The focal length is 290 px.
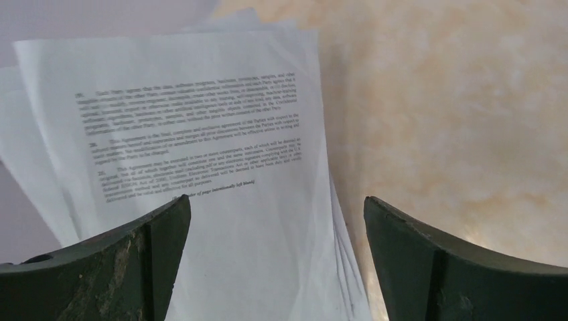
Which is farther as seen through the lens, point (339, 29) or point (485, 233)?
point (339, 29)

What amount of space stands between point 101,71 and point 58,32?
0.446 m

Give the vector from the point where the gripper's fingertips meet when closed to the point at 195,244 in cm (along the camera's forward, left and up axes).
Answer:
(8.2, 6.7, -4.5)

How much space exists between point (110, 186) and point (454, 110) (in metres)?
0.278

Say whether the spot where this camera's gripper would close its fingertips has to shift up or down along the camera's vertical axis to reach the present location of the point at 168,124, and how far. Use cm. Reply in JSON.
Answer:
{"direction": "up", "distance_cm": 4.9}

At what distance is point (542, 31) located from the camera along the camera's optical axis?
0.204 meters

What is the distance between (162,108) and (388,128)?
0.671 ft

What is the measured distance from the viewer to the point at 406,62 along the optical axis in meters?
0.272

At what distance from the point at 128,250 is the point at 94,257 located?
0.014 metres

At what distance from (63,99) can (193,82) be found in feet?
0.283

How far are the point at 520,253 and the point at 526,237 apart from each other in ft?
0.043

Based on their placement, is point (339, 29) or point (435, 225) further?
point (339, 29)

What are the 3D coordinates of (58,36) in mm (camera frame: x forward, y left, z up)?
(513, 405, 227)

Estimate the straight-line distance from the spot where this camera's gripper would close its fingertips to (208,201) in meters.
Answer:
0.101

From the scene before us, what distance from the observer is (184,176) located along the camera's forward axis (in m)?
0.225

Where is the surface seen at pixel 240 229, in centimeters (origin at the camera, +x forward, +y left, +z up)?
(24.3, 3.6, -5.6)

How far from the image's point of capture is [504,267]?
0.062m

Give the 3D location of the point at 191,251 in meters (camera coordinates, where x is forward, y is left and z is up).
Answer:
(0.230, 0.074, -0.071)

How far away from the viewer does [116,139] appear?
8.17 inches

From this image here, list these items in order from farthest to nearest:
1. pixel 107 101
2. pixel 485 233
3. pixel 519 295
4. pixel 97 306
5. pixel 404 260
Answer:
pixel 485 233
pixel 107 101
pixel 404 260
pixel 97 306
pixel 519 295

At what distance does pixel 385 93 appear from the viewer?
0.287 m

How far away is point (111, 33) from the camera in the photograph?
535mm

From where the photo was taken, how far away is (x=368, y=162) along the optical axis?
0.976 ft

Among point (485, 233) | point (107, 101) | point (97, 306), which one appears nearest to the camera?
point (97, 306)

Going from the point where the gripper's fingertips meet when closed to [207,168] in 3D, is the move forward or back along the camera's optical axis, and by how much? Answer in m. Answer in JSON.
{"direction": "forward", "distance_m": 0.080}

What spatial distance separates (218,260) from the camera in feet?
0.781

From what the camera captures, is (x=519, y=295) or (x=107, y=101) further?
(x=107, y=101)
